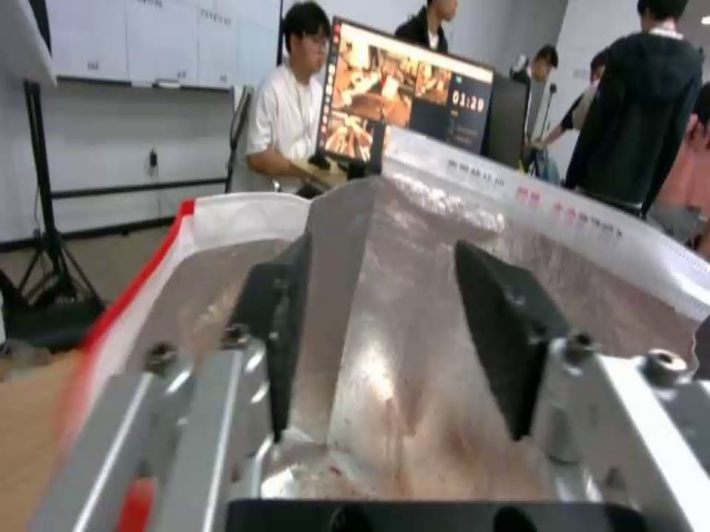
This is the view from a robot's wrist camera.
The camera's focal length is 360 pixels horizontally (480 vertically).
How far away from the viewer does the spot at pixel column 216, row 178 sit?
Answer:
I'd estimate 343.5 centimeters.
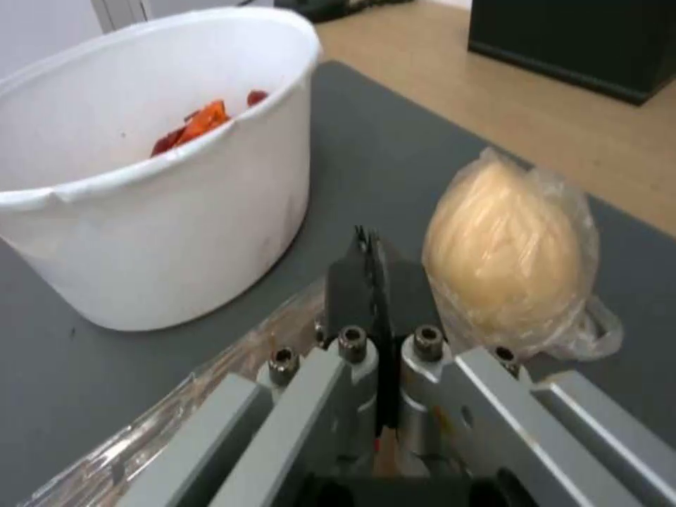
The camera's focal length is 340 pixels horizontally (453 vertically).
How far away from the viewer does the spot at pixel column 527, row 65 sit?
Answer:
I'd estimate 39.3 centimeters.
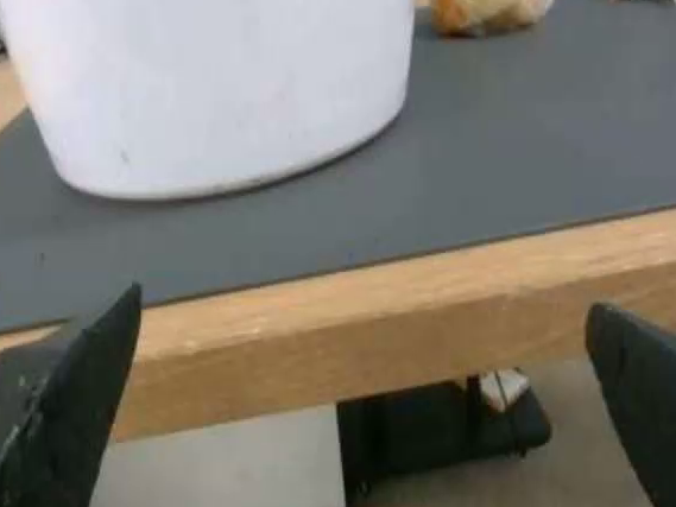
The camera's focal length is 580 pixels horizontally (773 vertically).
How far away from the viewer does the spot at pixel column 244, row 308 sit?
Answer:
I'd estimate 17.9 centimeters.
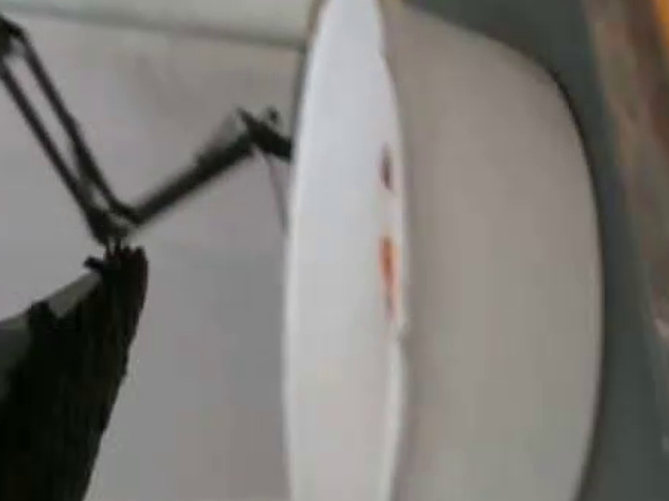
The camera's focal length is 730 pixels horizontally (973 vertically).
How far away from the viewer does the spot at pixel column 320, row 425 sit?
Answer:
I'd estimate 40.2 centimeters.
